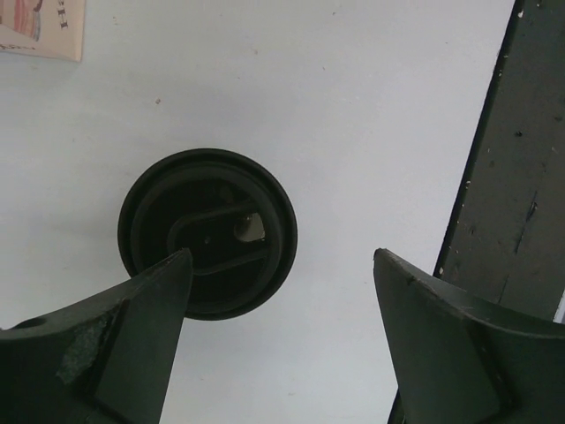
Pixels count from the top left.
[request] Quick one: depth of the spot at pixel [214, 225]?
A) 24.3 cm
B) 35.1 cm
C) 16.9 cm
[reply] C)
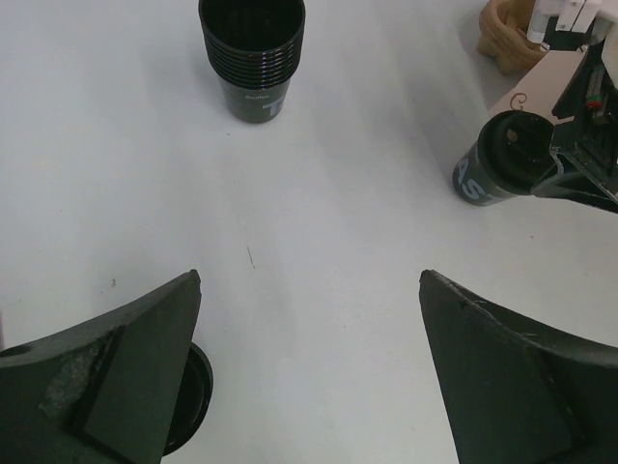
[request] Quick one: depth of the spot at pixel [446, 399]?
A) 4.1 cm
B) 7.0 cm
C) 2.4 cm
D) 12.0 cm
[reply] D)
